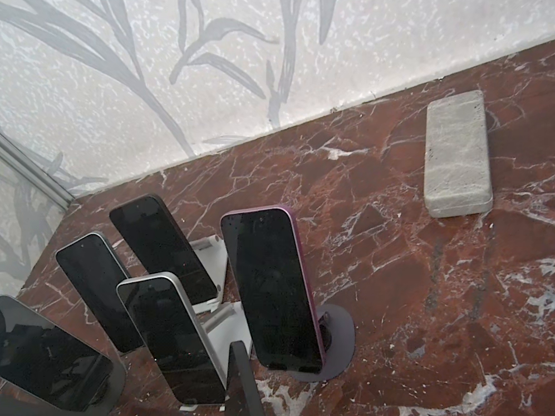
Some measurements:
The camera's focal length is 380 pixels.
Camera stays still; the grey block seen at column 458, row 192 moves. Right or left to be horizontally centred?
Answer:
Left.
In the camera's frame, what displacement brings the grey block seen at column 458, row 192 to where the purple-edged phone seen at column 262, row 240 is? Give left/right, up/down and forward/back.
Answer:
Left: 19.7 cm; down: 5.2 cm; back: 8.1 cm.
